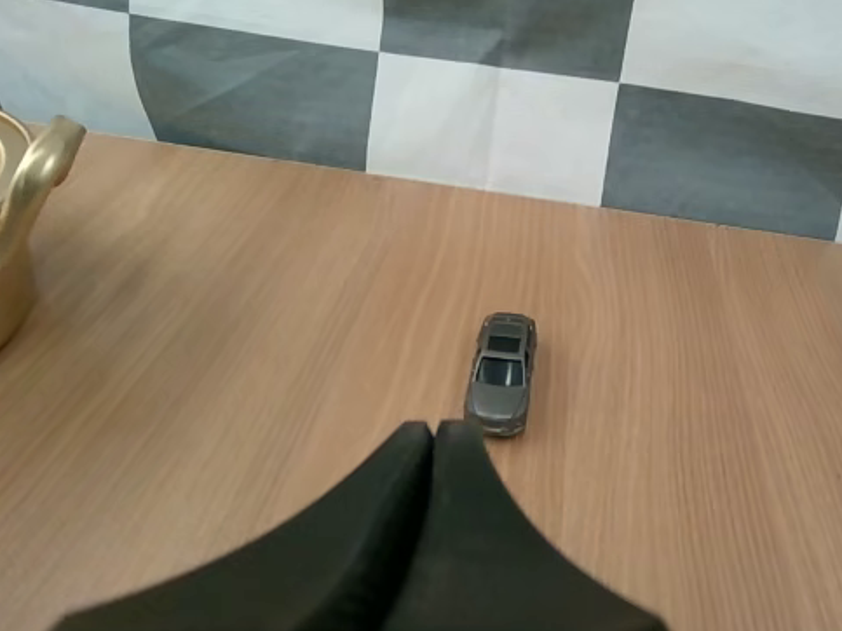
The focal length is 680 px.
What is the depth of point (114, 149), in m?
0.44
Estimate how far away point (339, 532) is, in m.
0.07
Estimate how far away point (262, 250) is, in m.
0.37
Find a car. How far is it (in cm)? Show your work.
Location: (497, 401)
Opposite edges: (470, 368), (531, 378)
Apparent size = √((531 − 470)² + (378 − 368)²) = 62 px
Physical size ≈ 2.6 cm
Distance = focal length × physical size ÷ apparent size = 680 × 2.6 ÷ 62 = 28.5 cm
